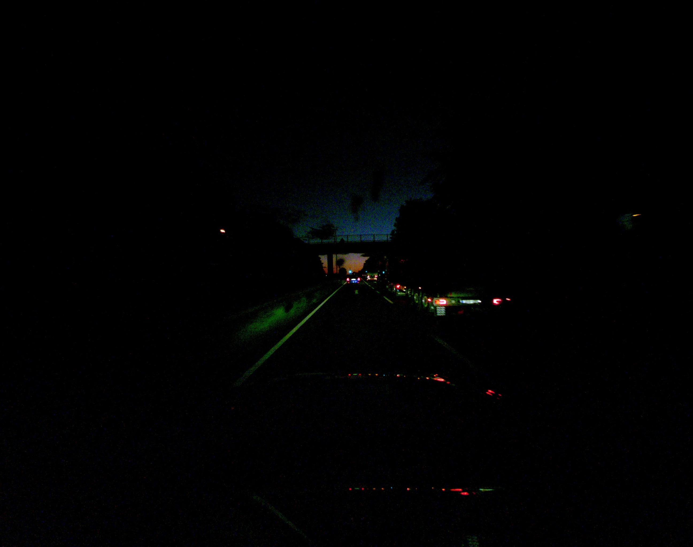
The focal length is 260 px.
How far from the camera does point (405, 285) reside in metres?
12.6

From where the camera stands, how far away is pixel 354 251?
130ft

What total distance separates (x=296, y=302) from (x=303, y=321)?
0.86m

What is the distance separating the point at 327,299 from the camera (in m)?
14.9

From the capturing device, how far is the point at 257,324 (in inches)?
229

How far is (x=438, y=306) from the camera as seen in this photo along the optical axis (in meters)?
7.84

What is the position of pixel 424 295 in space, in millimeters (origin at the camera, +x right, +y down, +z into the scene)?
(2549, 793, 9050)

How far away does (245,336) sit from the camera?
5040mm

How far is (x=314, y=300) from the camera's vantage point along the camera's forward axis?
44.7 ft

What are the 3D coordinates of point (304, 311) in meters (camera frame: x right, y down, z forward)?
(-1.84, 1.53, 10.14)

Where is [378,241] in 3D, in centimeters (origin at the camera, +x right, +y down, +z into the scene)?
(365, -409, 3535)

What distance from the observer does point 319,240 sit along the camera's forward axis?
35917 millimetres

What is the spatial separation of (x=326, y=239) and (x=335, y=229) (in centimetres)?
1990

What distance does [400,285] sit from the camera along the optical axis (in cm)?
1454
